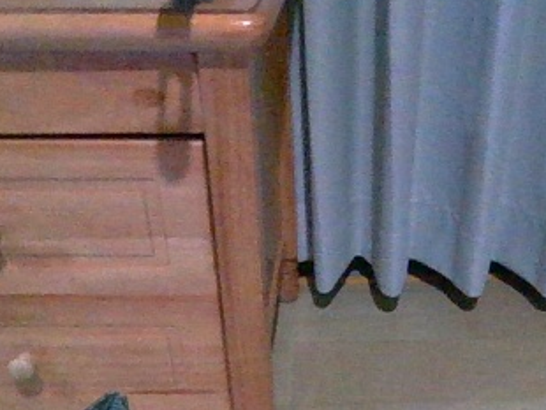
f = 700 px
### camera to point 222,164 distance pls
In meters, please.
Around 0.581 meters.

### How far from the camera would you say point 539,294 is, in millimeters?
1076 millimeters from the camera.

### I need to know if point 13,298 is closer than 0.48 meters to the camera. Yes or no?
No

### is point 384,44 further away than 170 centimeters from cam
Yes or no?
No

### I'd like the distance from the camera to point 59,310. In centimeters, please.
I'd estimate 66.0 centimeters.

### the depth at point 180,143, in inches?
Approximately 23.0 inches.

